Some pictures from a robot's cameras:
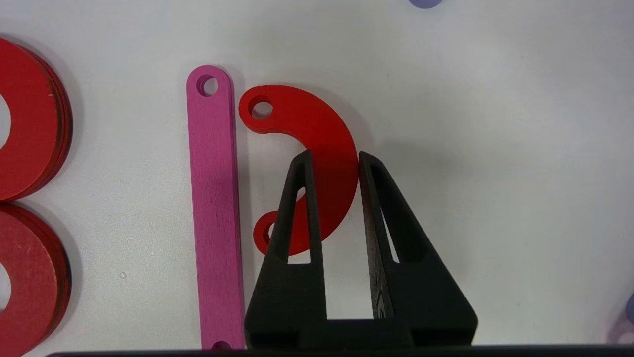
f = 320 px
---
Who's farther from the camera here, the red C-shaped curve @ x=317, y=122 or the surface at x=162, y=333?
the surface at x=162, y=333

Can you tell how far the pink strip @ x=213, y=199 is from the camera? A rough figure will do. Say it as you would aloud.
fourteen centimetres

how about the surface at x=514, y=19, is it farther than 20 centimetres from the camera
no

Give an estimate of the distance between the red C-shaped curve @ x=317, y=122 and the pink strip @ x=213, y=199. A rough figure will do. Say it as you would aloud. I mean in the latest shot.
six centimetres

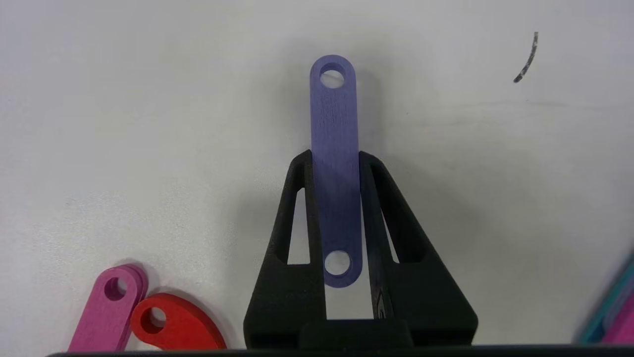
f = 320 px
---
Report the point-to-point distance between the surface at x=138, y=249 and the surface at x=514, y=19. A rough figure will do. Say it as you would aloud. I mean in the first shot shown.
twenty centimetres

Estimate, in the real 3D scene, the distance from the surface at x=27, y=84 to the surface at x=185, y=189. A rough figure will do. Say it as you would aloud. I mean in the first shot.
eight centimetres

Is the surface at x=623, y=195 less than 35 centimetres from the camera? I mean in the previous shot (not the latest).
yes

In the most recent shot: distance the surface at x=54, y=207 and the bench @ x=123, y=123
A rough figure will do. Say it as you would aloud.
five centimetres

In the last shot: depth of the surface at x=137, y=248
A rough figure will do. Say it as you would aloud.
fourteen centimetres

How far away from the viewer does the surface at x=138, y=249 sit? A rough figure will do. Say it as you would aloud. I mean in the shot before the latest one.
fourteen centimetres

